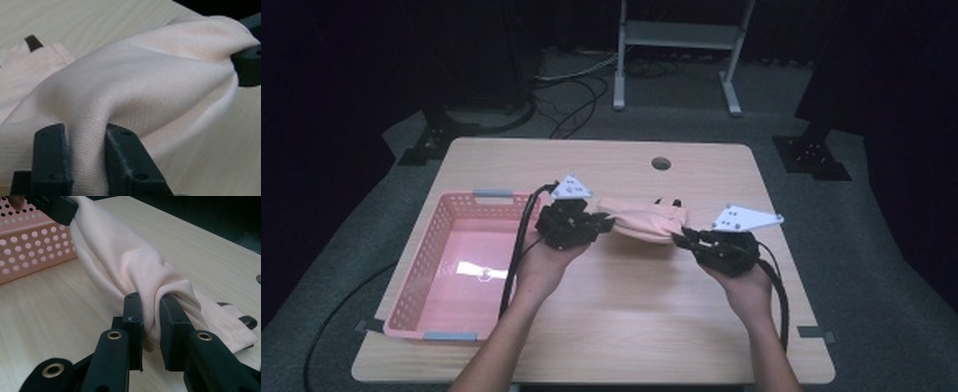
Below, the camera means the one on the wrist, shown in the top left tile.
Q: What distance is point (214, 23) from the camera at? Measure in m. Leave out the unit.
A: 0.183
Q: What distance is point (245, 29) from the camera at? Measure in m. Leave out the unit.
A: 0.188
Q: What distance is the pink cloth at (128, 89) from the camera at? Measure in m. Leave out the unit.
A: 0.121
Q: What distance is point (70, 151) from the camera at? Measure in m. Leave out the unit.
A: 0.100
